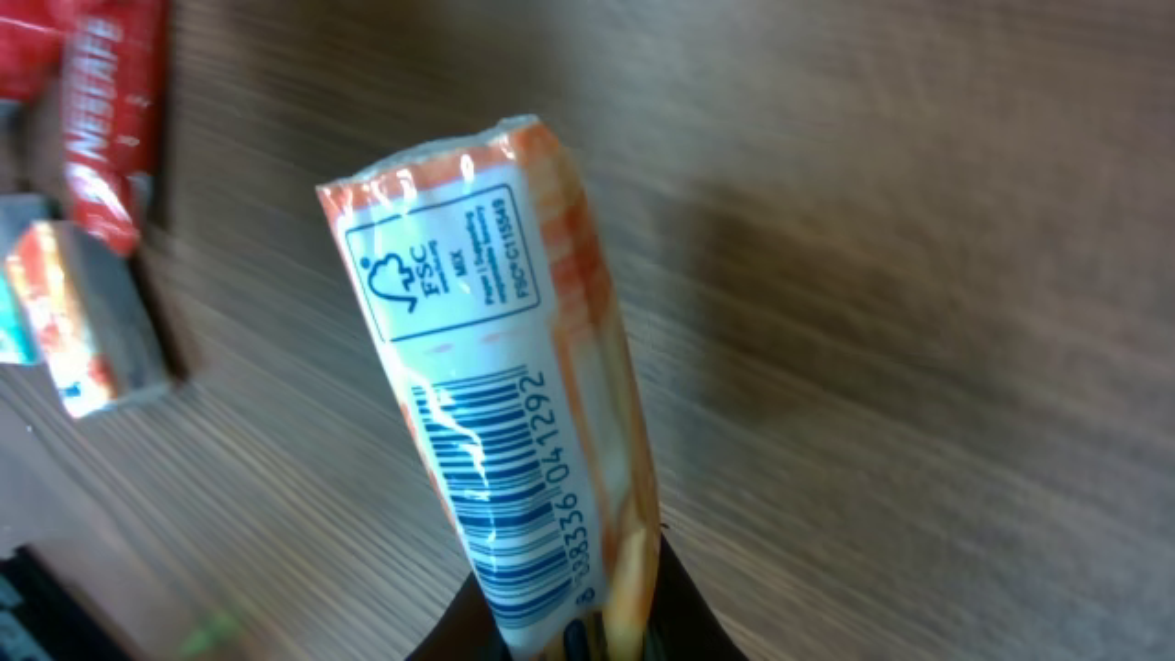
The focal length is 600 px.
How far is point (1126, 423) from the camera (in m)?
0.099
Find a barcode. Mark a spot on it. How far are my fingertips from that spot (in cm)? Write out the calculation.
Where the fingertips would meet: at (580, 548), depth ≈ 9.5 cm
Barcode: at (503, 492), depth ≈ 5.7 cm
Forward = object depth − fingertip depth = 5.7 − 9.5 = -3.8 cm
Right of the fingertips ≈ -0.7 cm
Down from the fingertips ≈ -1.9 cm
Straight-line distance = √(forward² + right² + down²) = √((-3.8)² + (-0.7)² + (-1.9)²) = 4.3 cm
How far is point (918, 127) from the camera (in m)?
0.104
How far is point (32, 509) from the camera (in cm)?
37.6
